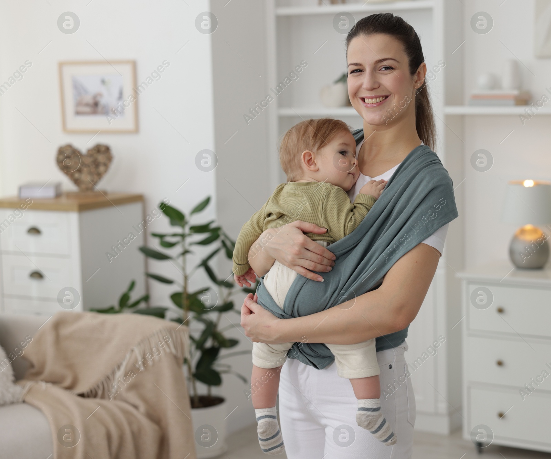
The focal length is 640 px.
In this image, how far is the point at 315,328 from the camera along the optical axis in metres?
1.24

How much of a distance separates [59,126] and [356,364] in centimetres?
275

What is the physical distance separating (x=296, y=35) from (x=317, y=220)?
2.47 m

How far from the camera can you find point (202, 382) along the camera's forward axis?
9.41 ft

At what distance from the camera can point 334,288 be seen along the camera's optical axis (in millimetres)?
1284

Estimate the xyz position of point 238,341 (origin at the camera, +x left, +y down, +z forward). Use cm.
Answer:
(17, 52, 295)

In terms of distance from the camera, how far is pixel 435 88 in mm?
3064

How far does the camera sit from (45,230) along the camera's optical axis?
3074 mm

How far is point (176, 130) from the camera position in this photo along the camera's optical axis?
3209 millimetres

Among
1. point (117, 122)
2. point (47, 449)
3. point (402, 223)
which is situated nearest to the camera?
point (402, 223)

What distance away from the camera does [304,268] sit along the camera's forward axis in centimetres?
129

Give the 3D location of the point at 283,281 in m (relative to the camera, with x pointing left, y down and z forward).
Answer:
(-0.02, 0.11, 1.35)

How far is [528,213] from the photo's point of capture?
290 centimetres

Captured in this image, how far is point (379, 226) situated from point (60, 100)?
8.81 ft

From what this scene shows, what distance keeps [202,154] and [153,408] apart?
4.26 feet

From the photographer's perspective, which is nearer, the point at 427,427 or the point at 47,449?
the point at 47,449

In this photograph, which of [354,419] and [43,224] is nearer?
[354,419]

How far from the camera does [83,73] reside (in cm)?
336

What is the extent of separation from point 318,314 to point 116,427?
1.31 m

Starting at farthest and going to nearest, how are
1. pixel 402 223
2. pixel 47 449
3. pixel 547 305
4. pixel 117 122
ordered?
pixel 117 122
pixel 547 305
pixel 47 449
pixel 402 223

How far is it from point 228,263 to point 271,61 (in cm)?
110

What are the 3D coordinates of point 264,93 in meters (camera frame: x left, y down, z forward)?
(0.06, -0.73, 3.42)

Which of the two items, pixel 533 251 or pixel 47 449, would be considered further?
pixel 533 251
